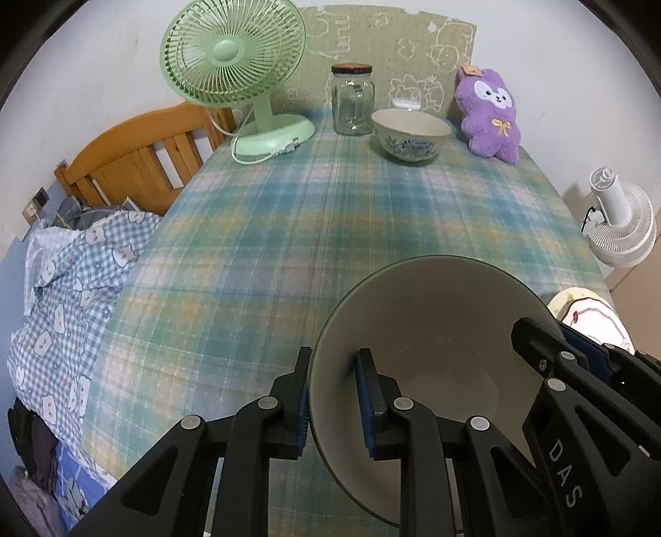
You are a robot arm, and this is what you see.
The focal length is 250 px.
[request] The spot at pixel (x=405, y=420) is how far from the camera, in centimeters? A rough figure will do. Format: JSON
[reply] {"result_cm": 7}
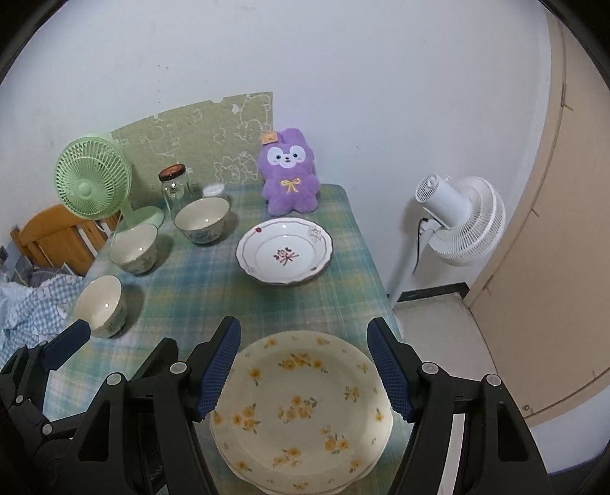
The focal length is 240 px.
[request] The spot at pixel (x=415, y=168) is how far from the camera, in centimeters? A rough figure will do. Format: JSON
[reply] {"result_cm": 65}
